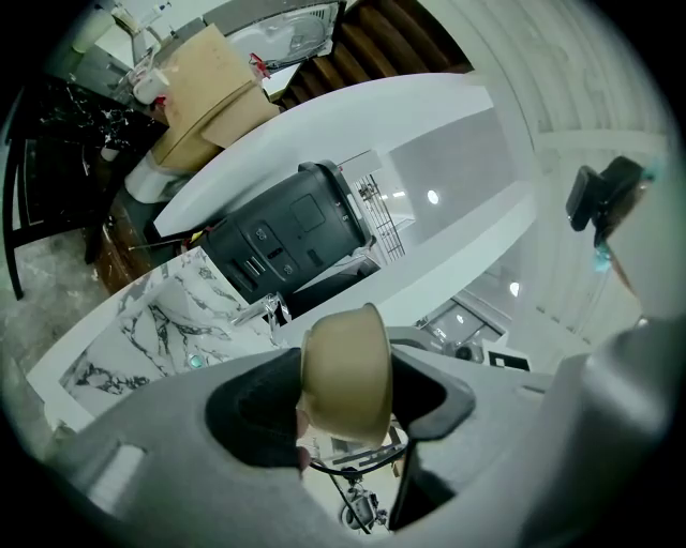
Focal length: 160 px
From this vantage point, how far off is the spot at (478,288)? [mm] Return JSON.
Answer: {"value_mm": 4432}
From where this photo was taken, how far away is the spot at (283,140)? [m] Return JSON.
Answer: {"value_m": 0.583}
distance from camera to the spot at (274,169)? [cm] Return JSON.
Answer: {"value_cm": 85.6}
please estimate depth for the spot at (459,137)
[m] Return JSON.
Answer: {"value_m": 2.636}
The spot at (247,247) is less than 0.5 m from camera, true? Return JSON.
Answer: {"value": false}
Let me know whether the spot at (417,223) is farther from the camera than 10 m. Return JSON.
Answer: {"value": false}
